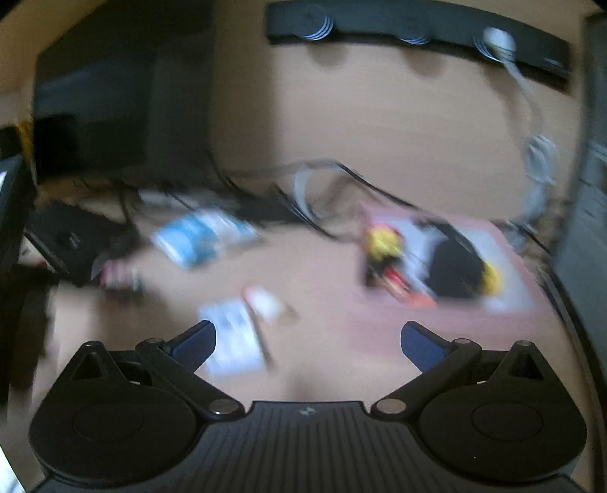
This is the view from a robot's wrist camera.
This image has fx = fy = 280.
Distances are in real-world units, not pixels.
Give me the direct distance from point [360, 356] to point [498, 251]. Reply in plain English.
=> Looks like 0.228 m.
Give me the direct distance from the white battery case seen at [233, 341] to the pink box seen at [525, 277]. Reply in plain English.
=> Estimated: 0.303 m.
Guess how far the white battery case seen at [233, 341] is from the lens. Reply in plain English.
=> About 0.233 m.
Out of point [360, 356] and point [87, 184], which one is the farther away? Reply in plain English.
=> Looks like point [87, 184].
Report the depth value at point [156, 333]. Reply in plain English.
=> Approximately 0.251 m.
